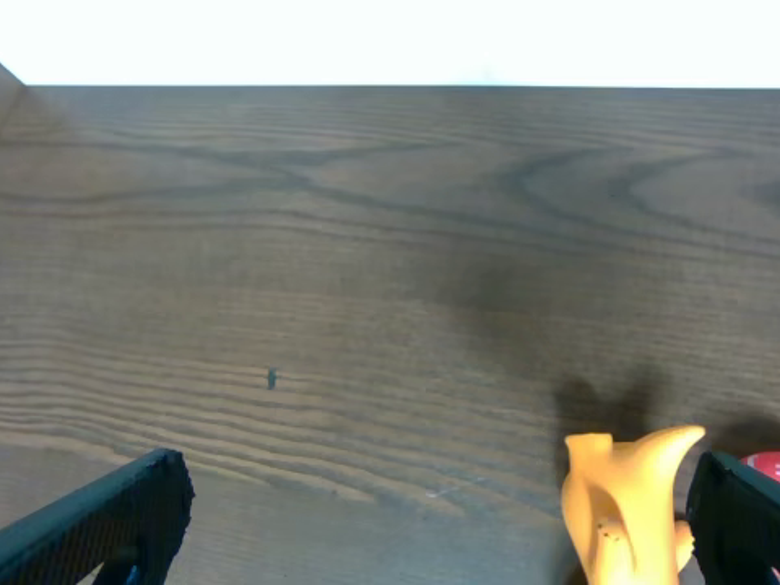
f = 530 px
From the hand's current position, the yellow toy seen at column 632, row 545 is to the right.
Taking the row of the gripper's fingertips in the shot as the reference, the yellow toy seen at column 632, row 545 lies below it.
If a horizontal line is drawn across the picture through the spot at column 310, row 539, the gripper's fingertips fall above it.
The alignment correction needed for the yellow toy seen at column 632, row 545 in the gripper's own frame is 10.0 centimetres to the right and 15.1 centimetres down.
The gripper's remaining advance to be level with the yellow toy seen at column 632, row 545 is 10.5 centimetres.
